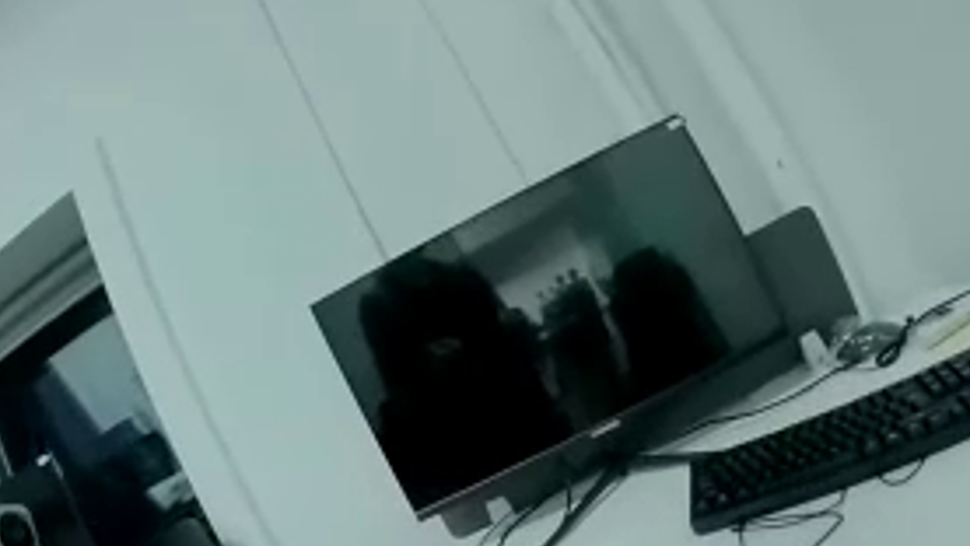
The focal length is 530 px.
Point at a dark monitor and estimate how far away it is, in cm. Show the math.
Location: (576, 320)
Edges: (371, 429), (744, 235)
Apparent span = sqrt((744 - 371)^2 + (429 - 235)^2) = 420 px
Real span: about 62.7 cm
Distance from the camera = focal length * real span / apparent span = 530 * 62.7 / 420 = 79.1 cm
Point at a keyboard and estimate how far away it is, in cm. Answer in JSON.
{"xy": [793, 481], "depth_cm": 50.5}
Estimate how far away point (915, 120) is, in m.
0.735
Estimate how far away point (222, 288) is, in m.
1.022
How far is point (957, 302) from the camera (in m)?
0.694
